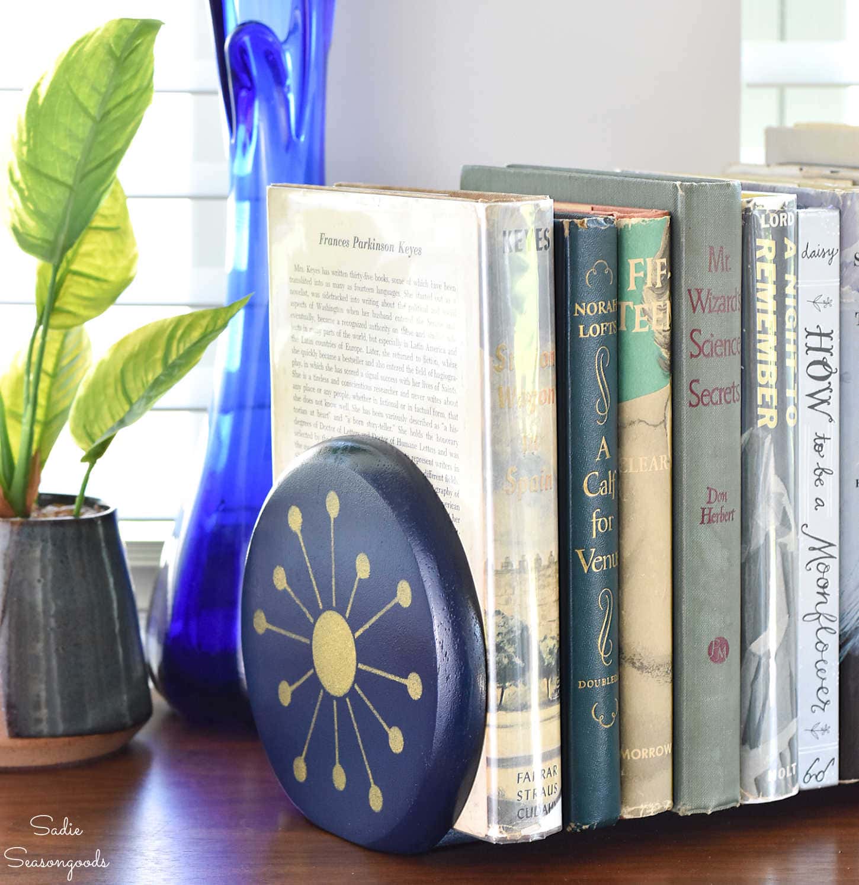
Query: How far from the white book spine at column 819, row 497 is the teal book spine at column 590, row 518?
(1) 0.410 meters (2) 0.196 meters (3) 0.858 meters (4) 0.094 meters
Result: 4
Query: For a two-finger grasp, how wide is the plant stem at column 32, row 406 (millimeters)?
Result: 4 millimeters
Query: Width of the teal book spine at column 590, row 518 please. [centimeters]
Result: 2.0 centimeters
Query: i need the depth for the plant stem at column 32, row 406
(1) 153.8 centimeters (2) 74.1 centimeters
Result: 2
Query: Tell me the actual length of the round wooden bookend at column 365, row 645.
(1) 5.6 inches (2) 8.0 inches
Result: 1
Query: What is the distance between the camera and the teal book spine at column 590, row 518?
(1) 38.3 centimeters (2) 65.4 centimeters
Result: 2
